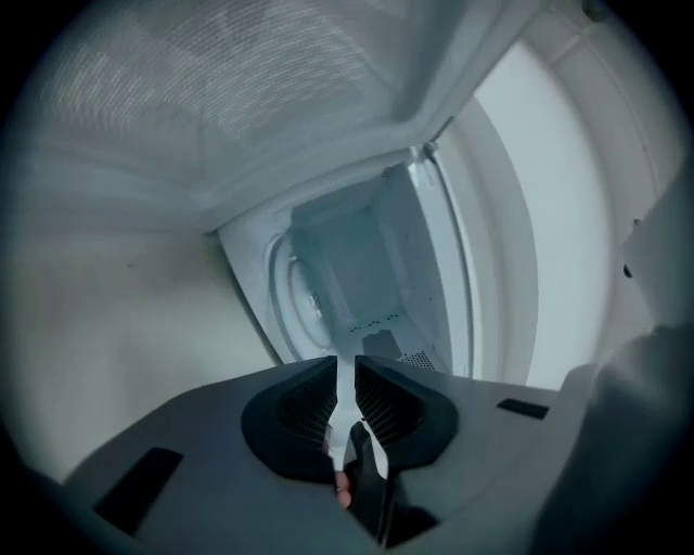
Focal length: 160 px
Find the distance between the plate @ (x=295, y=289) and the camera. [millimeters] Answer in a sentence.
Looking through the camera, the plate @ (x=295, y=289) is about 243 mm away.
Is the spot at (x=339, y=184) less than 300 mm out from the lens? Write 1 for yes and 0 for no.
1
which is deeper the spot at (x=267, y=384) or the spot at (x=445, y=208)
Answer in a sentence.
Between the spot at (x=445, y=208) and the spot at (x=267, y=384), the one that lies farther from the camera is the spot at (x=445, y=208).
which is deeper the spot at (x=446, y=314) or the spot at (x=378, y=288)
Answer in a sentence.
As for the spot at (x=446, y=314) and the spot at (x=378, y=288), the farther away is the spot at (x=378, y=288).
